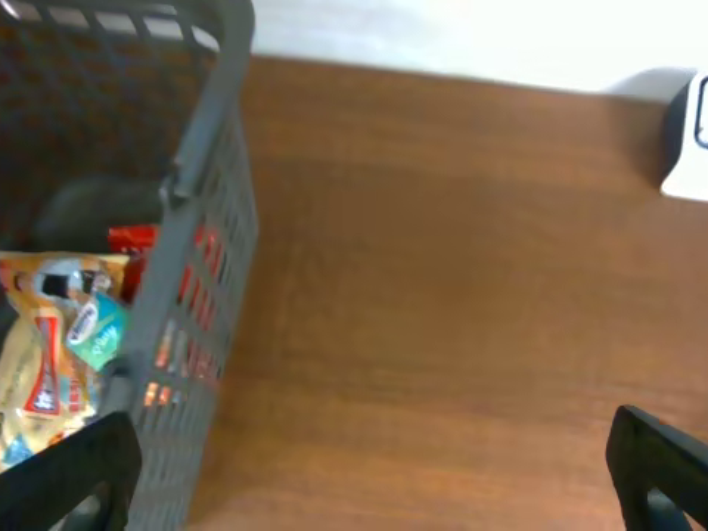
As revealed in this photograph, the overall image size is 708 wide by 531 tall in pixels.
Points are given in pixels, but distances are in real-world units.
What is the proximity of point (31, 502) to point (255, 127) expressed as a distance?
0.573 metres

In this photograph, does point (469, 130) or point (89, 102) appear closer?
point (89, 102)

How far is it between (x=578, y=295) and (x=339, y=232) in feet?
0.894

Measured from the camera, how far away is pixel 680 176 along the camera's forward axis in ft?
1.712

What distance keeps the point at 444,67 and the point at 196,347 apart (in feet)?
1.589

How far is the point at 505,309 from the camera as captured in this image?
507 mm

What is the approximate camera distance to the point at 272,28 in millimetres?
615

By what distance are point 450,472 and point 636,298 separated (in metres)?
0.278

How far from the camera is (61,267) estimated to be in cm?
42.7

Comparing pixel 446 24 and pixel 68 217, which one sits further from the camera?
pixel 446 24

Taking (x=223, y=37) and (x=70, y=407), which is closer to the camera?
(x=223, y=37)

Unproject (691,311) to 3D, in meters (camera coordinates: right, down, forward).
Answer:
(0.369, 0.051, 0.502)

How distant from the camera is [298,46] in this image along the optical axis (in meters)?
0.633

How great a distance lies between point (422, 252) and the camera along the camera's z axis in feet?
1.747

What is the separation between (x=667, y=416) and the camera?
1.516 ft

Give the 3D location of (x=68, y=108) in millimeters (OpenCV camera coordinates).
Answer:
(-255, -141, 439)

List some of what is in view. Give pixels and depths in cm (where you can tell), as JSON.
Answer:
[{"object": "grey mesh basket", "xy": [216, 221]}, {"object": "red packet", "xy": [133, 241], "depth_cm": 47.8}]

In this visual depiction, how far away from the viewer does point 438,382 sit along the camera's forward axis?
480 mm
